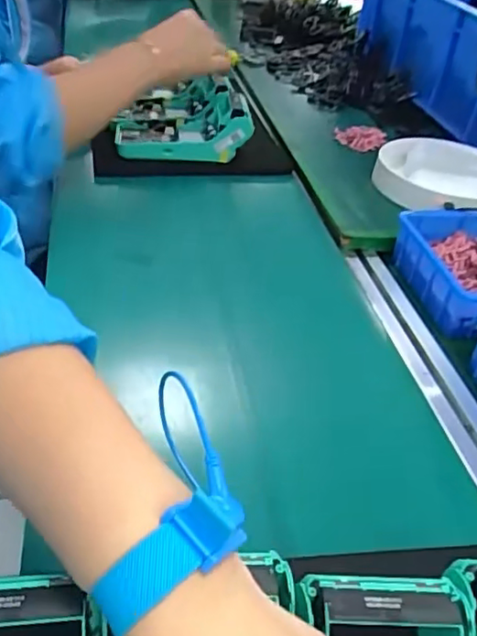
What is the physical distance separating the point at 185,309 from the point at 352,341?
0.238 m

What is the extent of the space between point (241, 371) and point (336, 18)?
0.691 metres

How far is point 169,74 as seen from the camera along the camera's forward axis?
68.7 centimetres

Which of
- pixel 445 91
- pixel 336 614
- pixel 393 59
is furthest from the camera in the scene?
pixel 393 59

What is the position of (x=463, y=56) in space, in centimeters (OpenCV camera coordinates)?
(29.0, -34.2, 80.5)

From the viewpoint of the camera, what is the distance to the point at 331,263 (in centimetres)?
77.7

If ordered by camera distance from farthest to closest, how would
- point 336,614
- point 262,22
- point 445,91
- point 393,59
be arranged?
point 262,22 → point 393,59 → point 445,91 → point 336,614

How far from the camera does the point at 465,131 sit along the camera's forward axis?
2.525 ft

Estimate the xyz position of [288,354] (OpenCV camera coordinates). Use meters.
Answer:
(0.070, 0.053, 0.861)

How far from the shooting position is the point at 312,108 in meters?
0.887

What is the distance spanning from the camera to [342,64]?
37.38 inches

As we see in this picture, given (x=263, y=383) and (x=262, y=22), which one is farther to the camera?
(x=262, y=22)

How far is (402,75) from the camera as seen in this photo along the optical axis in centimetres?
91.0

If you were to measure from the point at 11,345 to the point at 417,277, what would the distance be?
0.422 m

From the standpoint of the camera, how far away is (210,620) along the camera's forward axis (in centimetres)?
20.1

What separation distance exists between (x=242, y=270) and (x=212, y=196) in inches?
4.66

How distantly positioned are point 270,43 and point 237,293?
533 mm

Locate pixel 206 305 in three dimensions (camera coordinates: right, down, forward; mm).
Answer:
(-49, -19, 844)

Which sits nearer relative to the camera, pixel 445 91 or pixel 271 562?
pixel 271 562

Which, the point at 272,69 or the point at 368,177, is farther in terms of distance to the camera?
the point at 272,69

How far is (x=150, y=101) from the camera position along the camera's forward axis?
80.3 centimetres

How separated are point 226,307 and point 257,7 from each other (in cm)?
70.4

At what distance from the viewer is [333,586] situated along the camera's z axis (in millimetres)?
270
